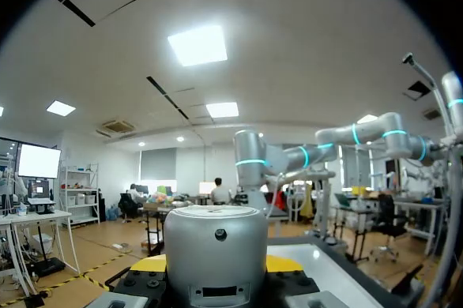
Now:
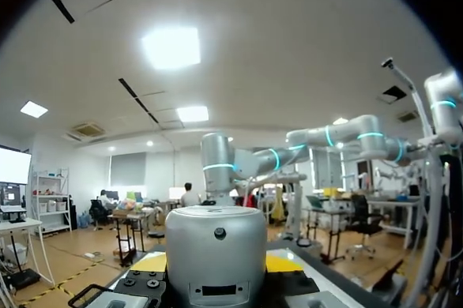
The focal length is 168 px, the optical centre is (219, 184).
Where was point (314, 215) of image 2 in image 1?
[341, 214]
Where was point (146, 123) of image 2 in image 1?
[176, 119]
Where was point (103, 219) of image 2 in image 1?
[132, 212]
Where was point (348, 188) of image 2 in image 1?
[376, 187]
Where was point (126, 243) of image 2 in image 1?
[154, 235]
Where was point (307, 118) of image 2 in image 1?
[336, 114]
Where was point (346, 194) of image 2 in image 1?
[374, 194]
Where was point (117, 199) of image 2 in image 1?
[147, 193]
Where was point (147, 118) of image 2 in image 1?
[177, 114]
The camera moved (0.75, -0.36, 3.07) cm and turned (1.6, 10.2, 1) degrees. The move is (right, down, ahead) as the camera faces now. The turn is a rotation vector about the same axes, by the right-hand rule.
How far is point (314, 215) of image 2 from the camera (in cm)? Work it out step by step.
Same point in image 1: (341, 214)
Lens distortion: too large to triangulate
Depth ≈ 298.4 cm
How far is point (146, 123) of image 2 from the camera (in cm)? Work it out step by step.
Same point in image 1: (176, 119)
Lens distortion: too large to triangulate
Depth ≈ 344.1 cm
